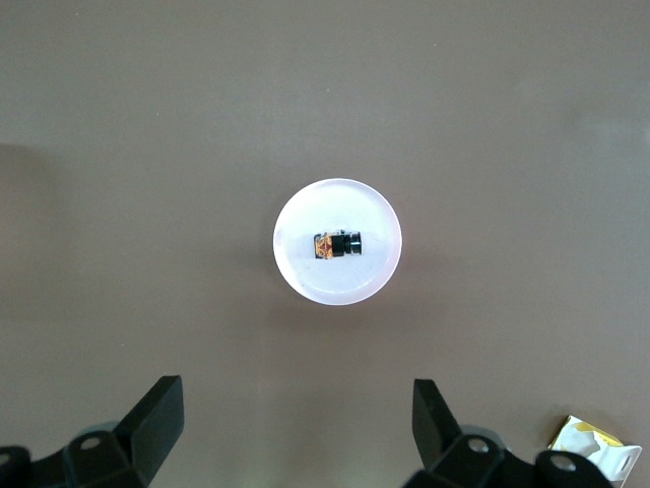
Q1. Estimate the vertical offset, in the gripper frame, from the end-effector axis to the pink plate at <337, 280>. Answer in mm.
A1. down: 42 mm

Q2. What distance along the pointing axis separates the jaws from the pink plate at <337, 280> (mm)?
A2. approximately 429 mm

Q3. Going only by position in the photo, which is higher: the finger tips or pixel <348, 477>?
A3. the finger tips

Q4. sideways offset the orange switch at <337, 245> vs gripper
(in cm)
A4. right: 2.9 cm

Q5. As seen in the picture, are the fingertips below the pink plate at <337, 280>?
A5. yes

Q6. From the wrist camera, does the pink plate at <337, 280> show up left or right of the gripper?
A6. right

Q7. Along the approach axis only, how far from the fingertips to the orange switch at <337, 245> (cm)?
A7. approximately 39.8 cm

